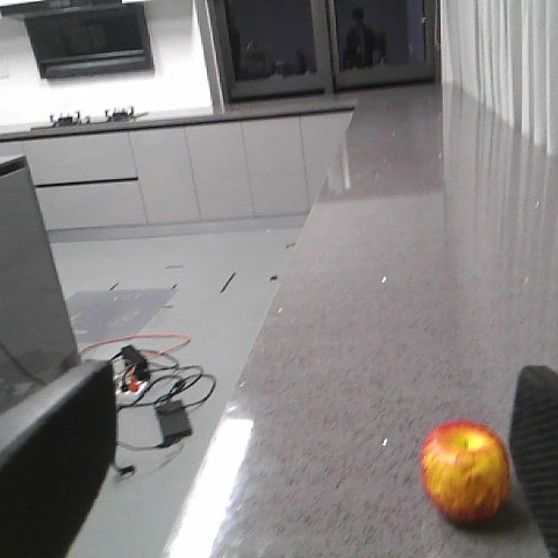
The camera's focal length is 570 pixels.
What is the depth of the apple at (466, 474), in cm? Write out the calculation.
Actual size ~ 7.8 cm
Edges: (466, 421), (466, 522)
Size in the image = 522 - 421 = 101 px
Depth = focal length * actual size / size in the image = 570 * 7.8 / 101 = 44.0 cm
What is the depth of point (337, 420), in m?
0.61
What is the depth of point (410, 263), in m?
1.01
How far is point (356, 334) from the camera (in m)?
0.79
